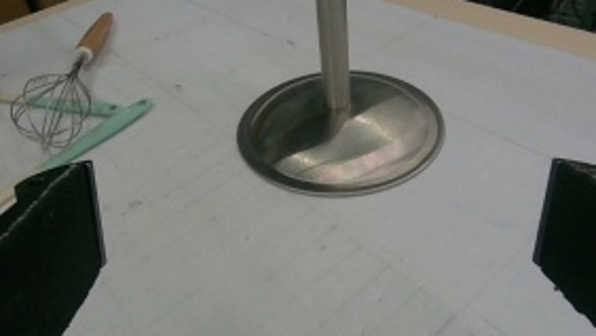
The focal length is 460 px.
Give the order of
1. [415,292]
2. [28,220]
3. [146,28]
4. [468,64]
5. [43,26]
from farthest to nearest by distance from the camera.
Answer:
[43,26], [146,28], [468,64], [415,292], [28,220]

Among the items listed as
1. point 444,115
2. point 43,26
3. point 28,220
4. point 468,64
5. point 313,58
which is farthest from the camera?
point 43,26

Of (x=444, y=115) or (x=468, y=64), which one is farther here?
(x=468, y=64)

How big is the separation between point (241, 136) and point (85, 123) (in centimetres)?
14.3

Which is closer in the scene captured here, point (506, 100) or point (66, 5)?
point (506, 100)

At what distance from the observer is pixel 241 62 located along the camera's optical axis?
425 mm

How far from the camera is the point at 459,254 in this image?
0.244 meters

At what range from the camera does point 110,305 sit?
0.778ft

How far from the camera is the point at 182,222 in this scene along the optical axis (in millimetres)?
278

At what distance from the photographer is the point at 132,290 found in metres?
0.244

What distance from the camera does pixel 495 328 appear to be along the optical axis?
21.2 cm

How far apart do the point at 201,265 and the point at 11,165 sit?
0.194 m

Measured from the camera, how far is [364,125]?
1.053ft

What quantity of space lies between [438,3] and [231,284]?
0.403 metres

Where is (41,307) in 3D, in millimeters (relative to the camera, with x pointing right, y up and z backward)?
(-41, -22, -70)

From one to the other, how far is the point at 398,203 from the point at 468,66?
0.551ft

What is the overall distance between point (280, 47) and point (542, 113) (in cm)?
23.1

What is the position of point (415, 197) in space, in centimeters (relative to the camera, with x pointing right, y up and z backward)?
(6.9, -1.7, -27.7)

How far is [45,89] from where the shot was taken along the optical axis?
42.3 centimetres

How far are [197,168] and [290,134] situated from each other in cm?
6.9

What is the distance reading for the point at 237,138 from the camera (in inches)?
13.07

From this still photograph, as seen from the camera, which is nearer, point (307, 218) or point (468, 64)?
point (307, 218)

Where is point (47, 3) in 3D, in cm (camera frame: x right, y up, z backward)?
(-95.4, 62.8, -166.9)
